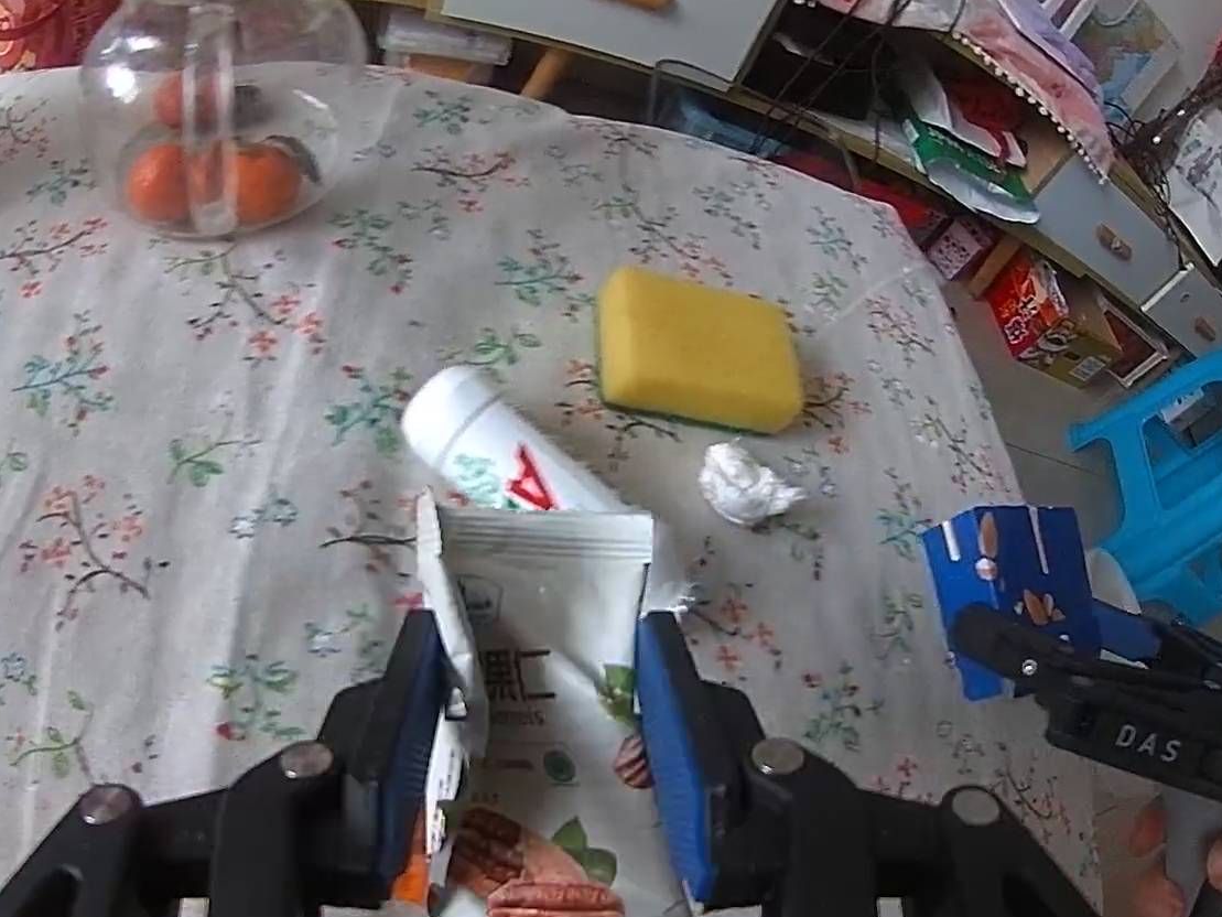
Q: Which of the white nut-snack packet near (541, 574) or the yellow sponge near (701, 365) could the wrist camera touch with a longer straight move?
A: the yellow sponge
Q: In the camera view, does sliding the white nut-snack packet near (541, 574) toward the crumpled tissue near (745, 486) mean moving it right or left?
A: right
Q: From the camera's view, would pushing the crumpled tissue near (745, 486) on its left side make it slide toward the white nut-snack packet near (541, 574)?
A: no
Q: Which would a tape measure from the camera show a smaller reading for, the white nut-snack packet near (541, 574) or the yellow sponge near (701, 365)?
A: the white nut-snack packet
Q: Which one is the better candidate to cover up the other by being placed over it, the crumpled tissue near (745, 486) or the yellow sponge near (701, 365)?
A: the yellow sponge
